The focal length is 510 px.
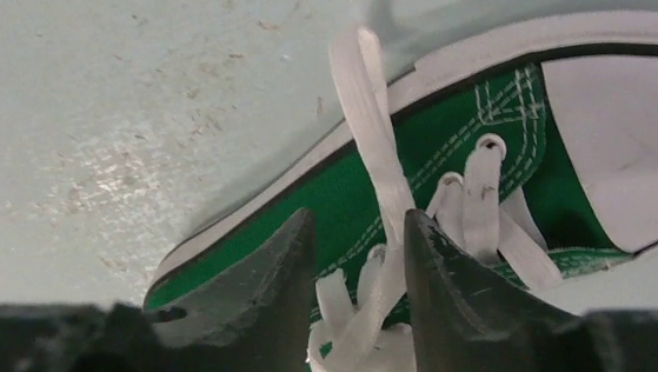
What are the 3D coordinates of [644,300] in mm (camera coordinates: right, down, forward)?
(136, 50, 212)

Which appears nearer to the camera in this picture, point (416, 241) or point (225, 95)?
point (416, 241)

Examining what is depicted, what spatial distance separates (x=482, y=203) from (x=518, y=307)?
0.074 metres

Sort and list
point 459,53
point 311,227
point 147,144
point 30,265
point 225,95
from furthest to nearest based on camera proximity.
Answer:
1. point 30,265
2. point 147,144
3. point 225,95
4. point 459,53
5. point 311,227

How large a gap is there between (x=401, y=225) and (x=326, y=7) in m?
0.083

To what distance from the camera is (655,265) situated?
20.2 cm

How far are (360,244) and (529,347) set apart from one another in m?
0.130

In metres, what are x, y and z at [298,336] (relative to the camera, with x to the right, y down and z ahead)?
(-0.006, 0.030, 0.103)

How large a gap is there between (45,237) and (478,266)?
250mm

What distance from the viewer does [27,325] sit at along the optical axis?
3.6 centimetres

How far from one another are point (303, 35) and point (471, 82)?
2.66 inches

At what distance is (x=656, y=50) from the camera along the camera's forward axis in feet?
0.430

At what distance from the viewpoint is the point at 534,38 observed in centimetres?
14.5

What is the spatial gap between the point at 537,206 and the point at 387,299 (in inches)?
2.09

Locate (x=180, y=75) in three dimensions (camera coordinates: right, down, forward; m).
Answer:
(-0.059, -0.045, 0.206)

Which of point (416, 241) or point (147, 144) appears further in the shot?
point (147, 144)

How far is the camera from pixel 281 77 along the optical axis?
0.196 metres

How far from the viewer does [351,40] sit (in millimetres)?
167

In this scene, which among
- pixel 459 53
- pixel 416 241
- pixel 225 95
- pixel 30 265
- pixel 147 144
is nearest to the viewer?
pixel 416 241

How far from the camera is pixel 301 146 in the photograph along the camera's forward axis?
0.210 metres

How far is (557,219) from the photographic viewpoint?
0.151 meters

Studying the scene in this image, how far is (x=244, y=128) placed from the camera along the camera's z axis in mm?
213

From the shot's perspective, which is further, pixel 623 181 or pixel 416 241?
pixel 623 181
